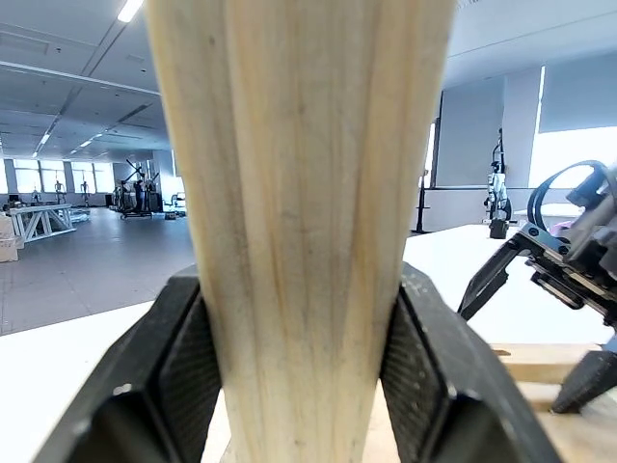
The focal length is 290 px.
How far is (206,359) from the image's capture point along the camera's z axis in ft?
0.223

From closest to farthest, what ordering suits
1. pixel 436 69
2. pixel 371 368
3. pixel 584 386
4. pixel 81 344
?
1. pixel 436 69
2. pixel 371 368
3. pixel 584 386
4. pixel 81 344

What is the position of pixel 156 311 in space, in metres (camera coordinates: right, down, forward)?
(-0.032, 0.014, 0.063)

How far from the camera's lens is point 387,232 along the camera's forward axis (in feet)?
0.198

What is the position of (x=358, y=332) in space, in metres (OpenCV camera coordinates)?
(0.012, 0.020, 0.069)

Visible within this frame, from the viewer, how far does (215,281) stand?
0.064m

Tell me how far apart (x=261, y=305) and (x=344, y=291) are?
1.9cm

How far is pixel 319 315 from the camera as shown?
0.067 metres

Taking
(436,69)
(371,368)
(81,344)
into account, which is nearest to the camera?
(436,69)

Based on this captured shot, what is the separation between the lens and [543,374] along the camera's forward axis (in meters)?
0.251

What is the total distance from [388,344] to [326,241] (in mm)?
32

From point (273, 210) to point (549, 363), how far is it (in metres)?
0.310

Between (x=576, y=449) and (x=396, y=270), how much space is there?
219mm

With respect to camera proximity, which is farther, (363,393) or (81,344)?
(81,344)

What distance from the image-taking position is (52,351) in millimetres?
295

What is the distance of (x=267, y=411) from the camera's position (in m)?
0.081

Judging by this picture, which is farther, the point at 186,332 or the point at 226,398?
the point at 226,398

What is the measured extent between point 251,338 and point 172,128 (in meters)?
0.048

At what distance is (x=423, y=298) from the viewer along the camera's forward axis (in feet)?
0.213

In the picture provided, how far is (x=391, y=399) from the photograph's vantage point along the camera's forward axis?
7.0 cm

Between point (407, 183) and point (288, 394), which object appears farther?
point (288, 394)

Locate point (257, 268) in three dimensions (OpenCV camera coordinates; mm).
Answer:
(-11, 5, 62)
